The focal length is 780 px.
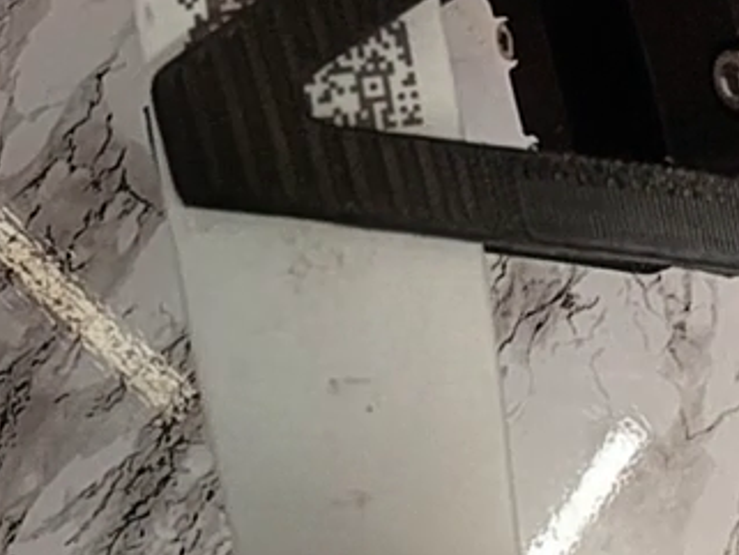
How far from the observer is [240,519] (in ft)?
0.283

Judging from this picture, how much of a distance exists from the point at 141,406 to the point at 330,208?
16.3 centimetres

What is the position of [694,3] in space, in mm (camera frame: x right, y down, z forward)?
(37, -31, 80)

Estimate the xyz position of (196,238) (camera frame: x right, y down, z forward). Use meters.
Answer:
(-0.019, -0.004, 0.083)

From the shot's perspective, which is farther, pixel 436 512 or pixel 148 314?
pixel 148 314

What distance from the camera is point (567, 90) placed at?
0.363ft

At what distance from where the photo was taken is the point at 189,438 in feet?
0.737

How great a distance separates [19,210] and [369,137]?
184 millimetres

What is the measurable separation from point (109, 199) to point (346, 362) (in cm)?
17.0

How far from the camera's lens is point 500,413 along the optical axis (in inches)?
3.57

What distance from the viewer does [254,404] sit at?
8.5 centimetres

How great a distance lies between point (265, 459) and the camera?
0.086 metres

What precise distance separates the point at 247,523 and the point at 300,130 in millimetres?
45

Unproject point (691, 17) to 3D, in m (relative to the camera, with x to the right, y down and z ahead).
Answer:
(0.037, -0.030, 0.081)

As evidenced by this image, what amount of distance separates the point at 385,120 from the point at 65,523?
0.594ft

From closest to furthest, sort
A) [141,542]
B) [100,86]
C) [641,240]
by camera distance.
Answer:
[641,240], [141,542], [100,86]

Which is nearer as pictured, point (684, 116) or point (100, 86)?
point (684, 116)

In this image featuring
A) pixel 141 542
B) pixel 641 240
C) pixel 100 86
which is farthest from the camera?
pixel 100 86

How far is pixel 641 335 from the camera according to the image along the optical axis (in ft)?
0.853

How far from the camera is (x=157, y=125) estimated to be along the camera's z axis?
77mm

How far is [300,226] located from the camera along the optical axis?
0.084 m

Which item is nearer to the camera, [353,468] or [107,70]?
[353,468]
